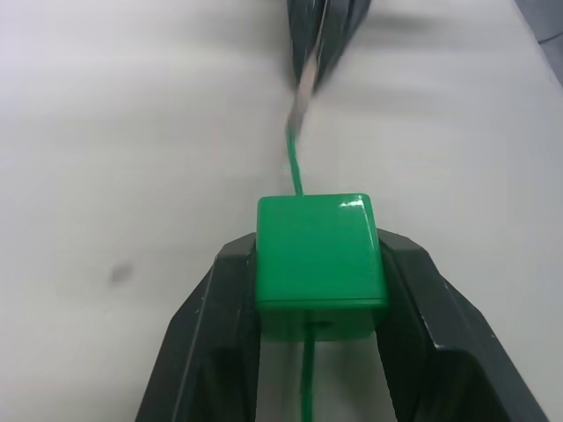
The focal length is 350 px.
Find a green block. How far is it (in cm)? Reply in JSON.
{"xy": [319, 272], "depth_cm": 7.4}
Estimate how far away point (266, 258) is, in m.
0.077
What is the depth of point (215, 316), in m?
0.062
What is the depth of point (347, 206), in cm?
8.3
